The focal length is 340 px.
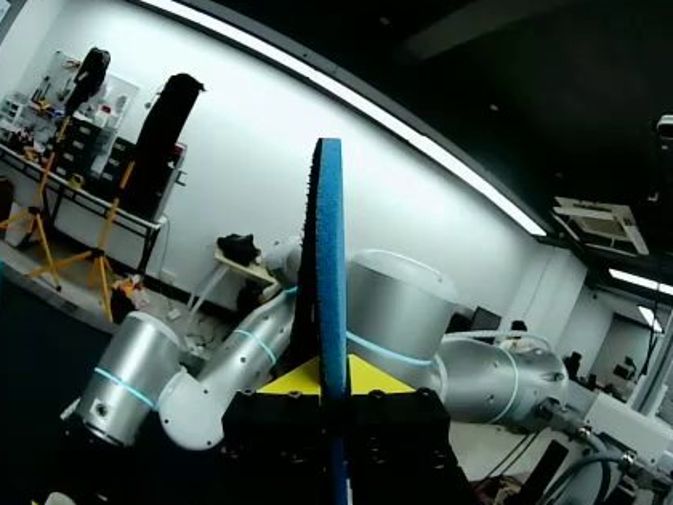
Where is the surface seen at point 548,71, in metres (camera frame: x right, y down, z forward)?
(1.765, -1.460, 2.095)

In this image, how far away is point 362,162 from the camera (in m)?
3.39

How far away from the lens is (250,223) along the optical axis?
310.5 cm

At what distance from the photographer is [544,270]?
4207 millimetres

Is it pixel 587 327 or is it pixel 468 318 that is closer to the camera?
pixel 468 318

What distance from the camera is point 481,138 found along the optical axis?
3.35 m

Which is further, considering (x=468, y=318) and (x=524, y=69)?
(x=468, y=318)

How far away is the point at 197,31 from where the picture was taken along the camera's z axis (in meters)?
2.59

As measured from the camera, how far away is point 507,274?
14.209 feet

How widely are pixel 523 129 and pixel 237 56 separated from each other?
10.282 feet

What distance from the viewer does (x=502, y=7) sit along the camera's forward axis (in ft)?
4.66

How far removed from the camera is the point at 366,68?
2.83 m

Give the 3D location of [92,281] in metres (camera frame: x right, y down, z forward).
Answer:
(-2.108, 0.290, 2.372)

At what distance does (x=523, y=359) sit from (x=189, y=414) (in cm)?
48.6

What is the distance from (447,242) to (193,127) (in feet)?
10.02

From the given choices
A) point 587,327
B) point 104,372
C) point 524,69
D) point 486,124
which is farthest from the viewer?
point 587,327

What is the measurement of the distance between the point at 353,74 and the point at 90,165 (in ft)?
8.19

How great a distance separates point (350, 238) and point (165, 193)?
1844 mm

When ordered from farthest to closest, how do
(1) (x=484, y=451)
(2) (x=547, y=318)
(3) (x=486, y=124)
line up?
(2) (x=547, y=318), (3) (x=486, y=124), (1) (x=484, y=451)

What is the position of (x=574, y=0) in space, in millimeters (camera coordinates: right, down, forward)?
(1207, -1233, 1016)

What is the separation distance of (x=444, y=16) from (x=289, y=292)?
87.42 inches

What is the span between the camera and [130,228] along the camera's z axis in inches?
107.76
